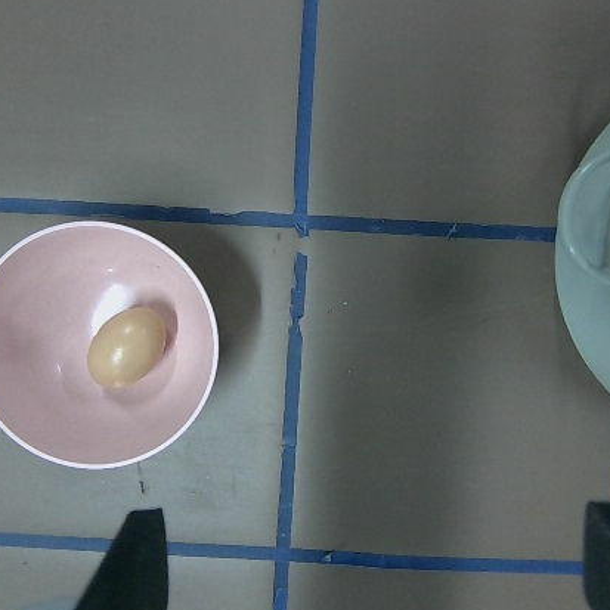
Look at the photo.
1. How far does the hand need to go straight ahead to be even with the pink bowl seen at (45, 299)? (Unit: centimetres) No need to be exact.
Roughly 30 cm ahead of the tips.
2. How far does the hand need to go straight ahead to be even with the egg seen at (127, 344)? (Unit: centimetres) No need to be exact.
Roughly 28 cm ahead of the tips.
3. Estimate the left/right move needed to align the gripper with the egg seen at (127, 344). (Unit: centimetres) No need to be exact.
Something like 13 cm left.
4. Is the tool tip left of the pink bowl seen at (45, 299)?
No.
